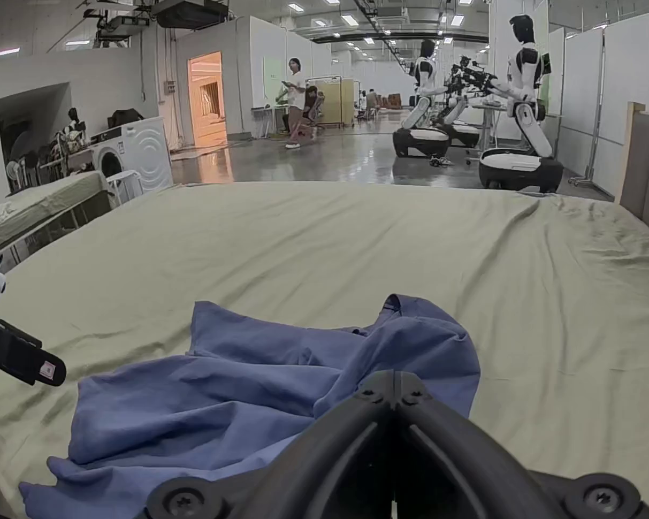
Depth comparison between the spot at pixel x=269, y=204 and the spot at pixel x=197, y=105: which is farther?
Answer:
the spot at pixel x=197, y=105
From the camera, how far is the spot at pixel x=558, y=166, in metres? A rough figure will do.
Answer:
approximately 1.9 meters
Which is closer: the spot at pixel x=123, y=272, the spot at pixel x=248, y=63?
Answer:
the spot at pixel x=123, y=272
What is the depth value of the spot at pixel x=187, y=404, in metres? A rough figure will do.
Answer:
approximately 0.3 meters
What's the distance between the spot at pixel x=197, y=105 and the spot at pixel x=187, y=404, in metres? A rough figure will do.
Answer:
approximately 8.8 meters
